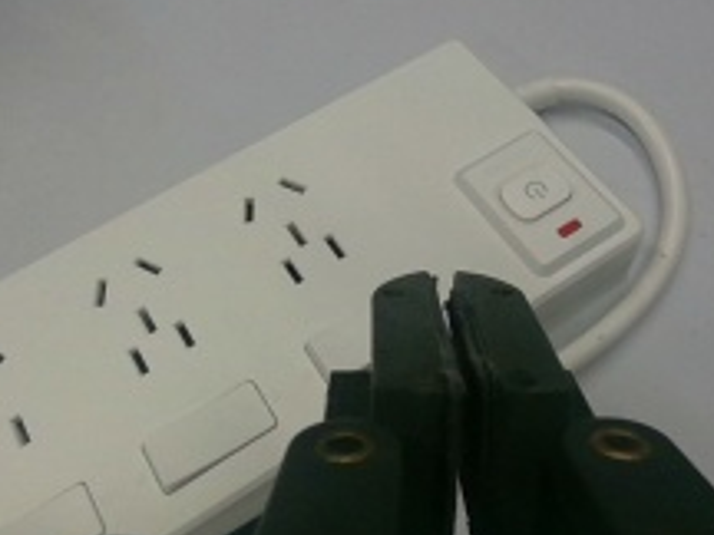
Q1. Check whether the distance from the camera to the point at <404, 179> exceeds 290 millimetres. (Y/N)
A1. N

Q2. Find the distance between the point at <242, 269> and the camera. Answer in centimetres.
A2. 18.8 centimetres

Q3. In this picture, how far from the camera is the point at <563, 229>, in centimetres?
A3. 18.3 centimetres

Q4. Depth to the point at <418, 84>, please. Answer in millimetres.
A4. 213 millimetres

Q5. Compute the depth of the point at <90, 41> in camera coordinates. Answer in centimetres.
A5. 27.0 centimetres

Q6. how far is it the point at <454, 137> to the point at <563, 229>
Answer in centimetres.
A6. 4.2 centimetres

